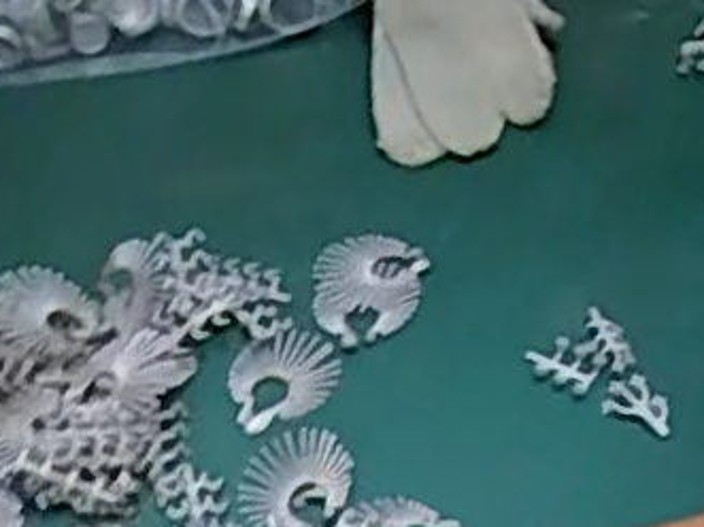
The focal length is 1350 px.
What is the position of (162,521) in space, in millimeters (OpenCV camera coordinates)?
(-65, 89, 465)

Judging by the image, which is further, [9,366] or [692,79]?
[692,79]

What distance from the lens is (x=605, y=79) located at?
23.76 inches

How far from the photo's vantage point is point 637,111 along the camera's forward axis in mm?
591

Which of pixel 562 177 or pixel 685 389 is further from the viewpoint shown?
pixel 562 177

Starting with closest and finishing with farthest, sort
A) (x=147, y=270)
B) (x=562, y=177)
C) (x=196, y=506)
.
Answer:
1. (x=196, y=506)
2. (x=147, y=270)
3. (x=562, y=177)

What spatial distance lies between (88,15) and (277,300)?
20.8cm

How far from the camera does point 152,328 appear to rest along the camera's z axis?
508 mm

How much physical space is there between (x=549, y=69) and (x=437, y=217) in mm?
88

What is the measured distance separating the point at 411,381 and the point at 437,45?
165mm

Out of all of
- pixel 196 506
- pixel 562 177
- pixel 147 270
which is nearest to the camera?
pixel 196 506

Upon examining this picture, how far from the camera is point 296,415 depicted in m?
0.49

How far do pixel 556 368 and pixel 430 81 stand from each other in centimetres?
15.6

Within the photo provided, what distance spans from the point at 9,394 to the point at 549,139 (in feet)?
0.82

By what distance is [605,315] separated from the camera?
1.641ft

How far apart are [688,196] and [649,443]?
4.95 inches

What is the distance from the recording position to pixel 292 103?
61.4cm

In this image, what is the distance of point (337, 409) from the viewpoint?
493 mm

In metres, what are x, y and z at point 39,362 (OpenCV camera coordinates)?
(-0.115, 0.036, 0.499)

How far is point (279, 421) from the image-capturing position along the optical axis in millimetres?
493

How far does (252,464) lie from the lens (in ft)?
1.57

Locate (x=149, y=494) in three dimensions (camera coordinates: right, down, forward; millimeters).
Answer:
(-71, 81, 472)

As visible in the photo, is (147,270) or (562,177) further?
(562,177)
